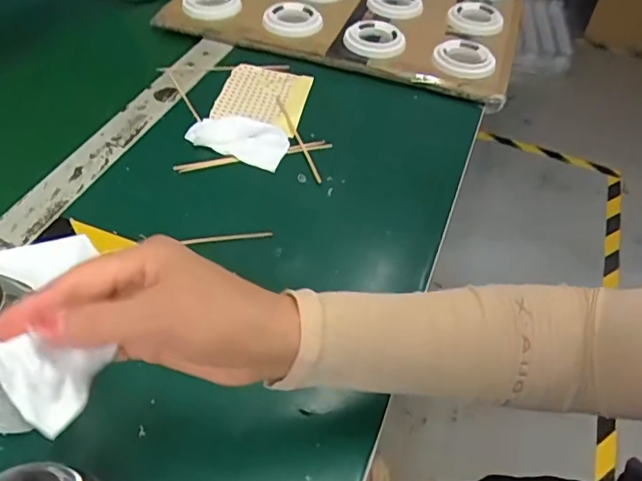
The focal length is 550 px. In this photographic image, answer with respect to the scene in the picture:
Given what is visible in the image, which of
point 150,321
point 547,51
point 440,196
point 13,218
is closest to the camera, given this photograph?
point 150,321

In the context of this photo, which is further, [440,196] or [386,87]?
[440,196]

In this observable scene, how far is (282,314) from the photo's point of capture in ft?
0.860

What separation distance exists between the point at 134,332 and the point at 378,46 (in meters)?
0.564

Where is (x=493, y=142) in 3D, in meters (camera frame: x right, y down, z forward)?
(0.665, -0.379, 2.107)

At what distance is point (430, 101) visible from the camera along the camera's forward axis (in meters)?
0.656

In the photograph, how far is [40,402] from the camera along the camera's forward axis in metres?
0.247

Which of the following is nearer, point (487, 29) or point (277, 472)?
point (277, 472)

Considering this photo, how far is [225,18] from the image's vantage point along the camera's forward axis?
696 millimetres

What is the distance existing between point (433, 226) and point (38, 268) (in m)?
0.667

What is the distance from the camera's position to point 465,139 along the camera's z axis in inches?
29.65

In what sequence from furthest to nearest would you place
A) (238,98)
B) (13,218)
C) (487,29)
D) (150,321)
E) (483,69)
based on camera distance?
1. (487,29)
2. (483,69)
3. (238,98)
4. (13,218)
5. (150,321)

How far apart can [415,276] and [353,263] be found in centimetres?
14.8

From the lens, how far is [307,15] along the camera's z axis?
735 millimetres

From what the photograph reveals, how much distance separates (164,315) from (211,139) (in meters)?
0.317

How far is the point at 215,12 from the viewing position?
711mm

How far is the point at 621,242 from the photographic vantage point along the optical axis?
1.663m

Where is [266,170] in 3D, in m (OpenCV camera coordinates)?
(-0.052, -0.067, 0.518)

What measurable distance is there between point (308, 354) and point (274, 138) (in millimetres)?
315

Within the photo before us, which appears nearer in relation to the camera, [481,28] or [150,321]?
[150,321]

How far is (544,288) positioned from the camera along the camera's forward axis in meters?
0.338

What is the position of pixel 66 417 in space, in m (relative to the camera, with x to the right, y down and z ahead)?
(-0.117, 0.082, 0.252)
